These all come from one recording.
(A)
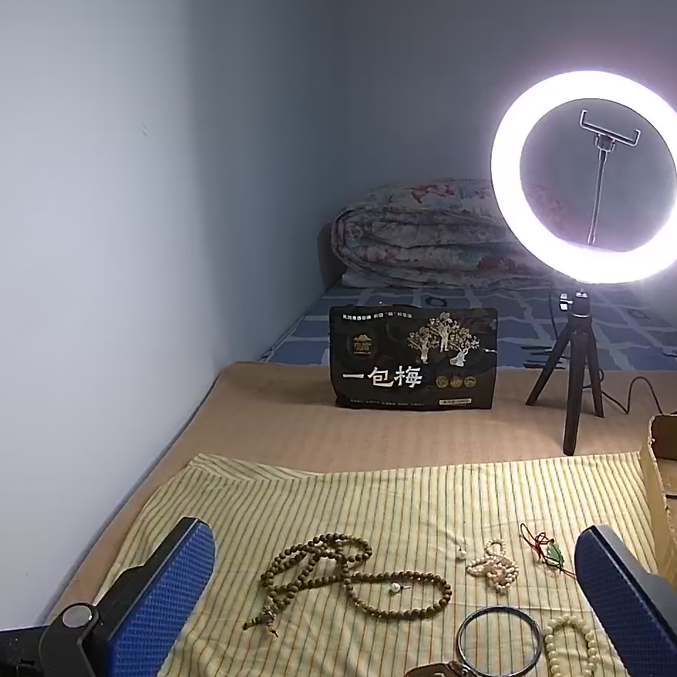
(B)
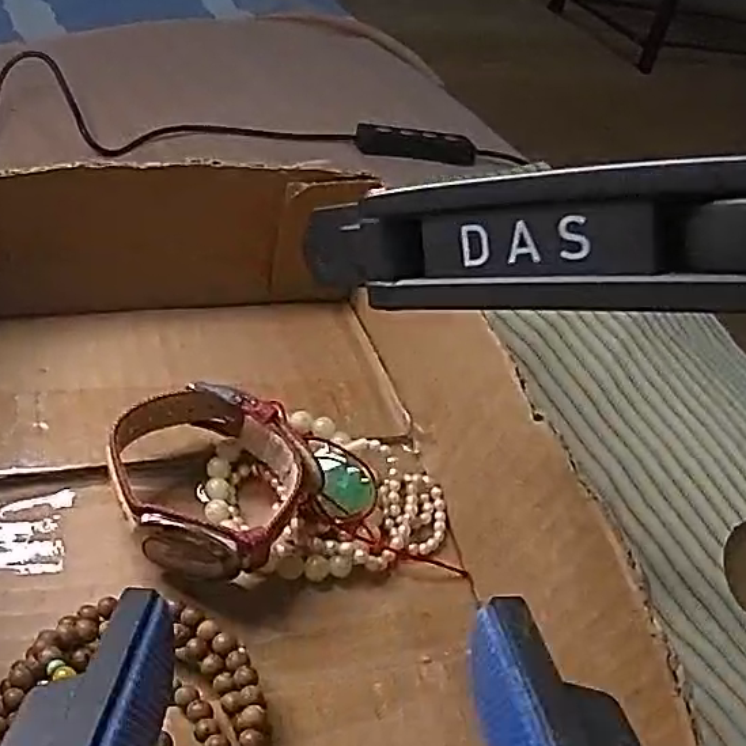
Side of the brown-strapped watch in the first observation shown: right.
